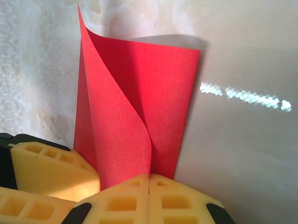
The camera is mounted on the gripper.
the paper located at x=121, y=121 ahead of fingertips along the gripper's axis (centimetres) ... 1.9
